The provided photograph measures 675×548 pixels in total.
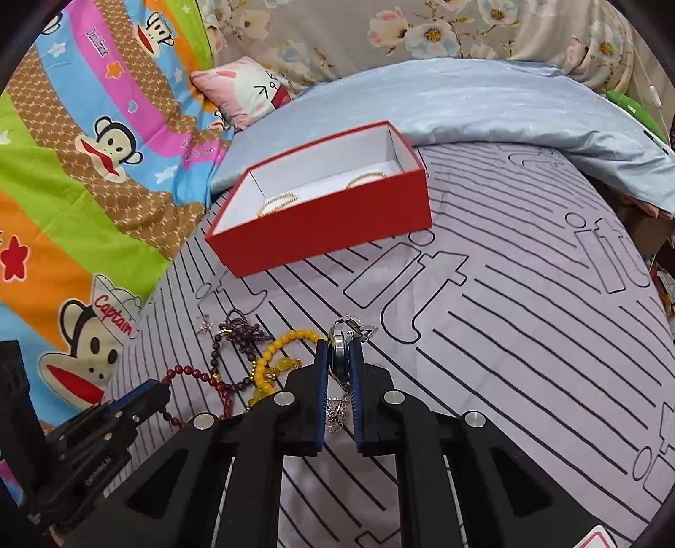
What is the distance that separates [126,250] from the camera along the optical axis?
35.7 cm

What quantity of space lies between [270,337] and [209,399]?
8.6cm

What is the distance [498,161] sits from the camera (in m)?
0.278

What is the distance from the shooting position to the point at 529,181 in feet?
0.776

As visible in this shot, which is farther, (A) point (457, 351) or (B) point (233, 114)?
(B) point (233, 114)

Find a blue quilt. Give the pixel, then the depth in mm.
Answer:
(485,110), 340 mm

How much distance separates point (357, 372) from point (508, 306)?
0.470 ft

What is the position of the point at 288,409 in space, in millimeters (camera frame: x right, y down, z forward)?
(-15, 38, 72)

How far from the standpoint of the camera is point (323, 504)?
12.4 centimetres

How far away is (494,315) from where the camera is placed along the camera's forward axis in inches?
6.57

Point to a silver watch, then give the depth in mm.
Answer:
(338, 358), 113 mm

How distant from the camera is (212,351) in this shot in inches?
9.05

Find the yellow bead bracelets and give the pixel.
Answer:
(291, 337)

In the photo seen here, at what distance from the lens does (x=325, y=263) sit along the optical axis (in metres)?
0.259

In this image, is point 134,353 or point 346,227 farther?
point 134,353

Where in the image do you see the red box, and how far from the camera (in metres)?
(329, 228), 0.243 metres

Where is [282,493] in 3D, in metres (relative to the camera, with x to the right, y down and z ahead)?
(-0.039, 0.145, 0.135)

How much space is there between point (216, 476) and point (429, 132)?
436mm

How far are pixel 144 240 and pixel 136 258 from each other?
0.066 meters

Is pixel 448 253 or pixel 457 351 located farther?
pixel 448 253

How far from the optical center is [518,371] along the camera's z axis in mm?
136
